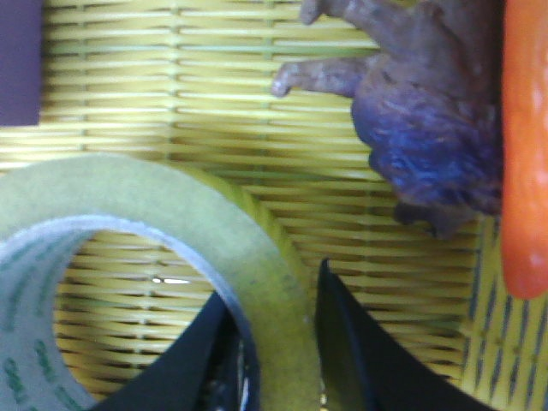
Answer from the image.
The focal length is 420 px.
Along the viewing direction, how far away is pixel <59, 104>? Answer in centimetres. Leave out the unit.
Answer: 15.4
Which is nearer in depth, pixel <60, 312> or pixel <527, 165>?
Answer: pixel <527, 165>
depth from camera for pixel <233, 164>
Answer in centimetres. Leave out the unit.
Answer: 14.8
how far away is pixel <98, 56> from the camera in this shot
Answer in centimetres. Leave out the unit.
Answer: 15.1
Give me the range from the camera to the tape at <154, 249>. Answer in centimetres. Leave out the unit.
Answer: 15.4
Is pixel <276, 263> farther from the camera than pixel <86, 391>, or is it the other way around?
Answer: pixel <86, 391>
